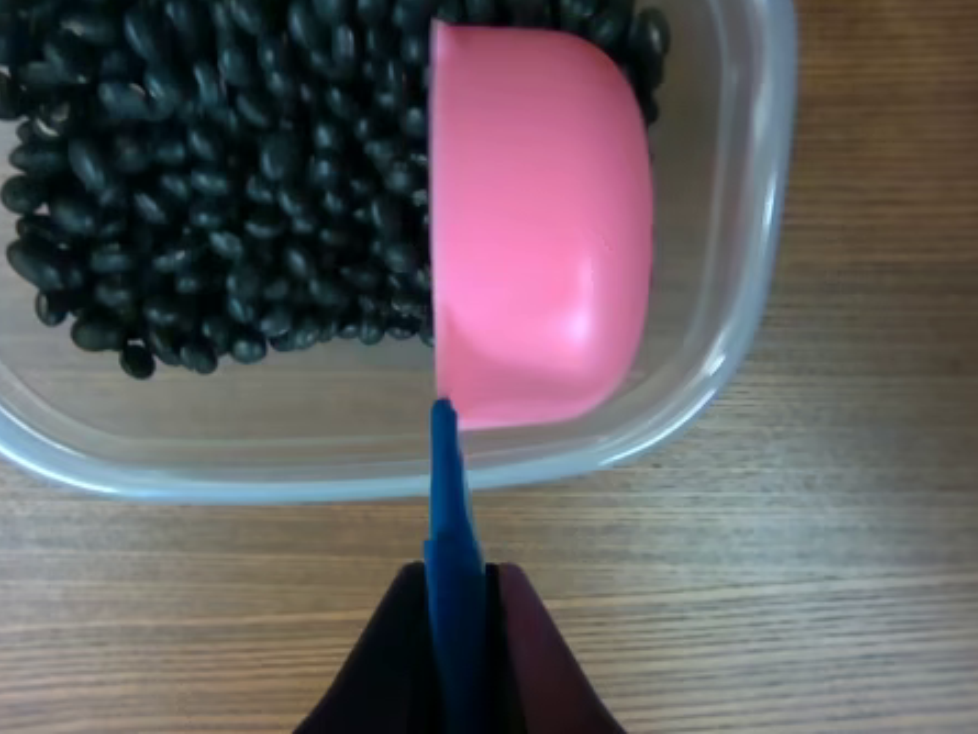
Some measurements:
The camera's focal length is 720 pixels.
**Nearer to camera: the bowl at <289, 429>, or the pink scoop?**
The pink scoop

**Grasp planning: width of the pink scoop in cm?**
~3.8 cm

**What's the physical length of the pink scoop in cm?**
~6.9 cm

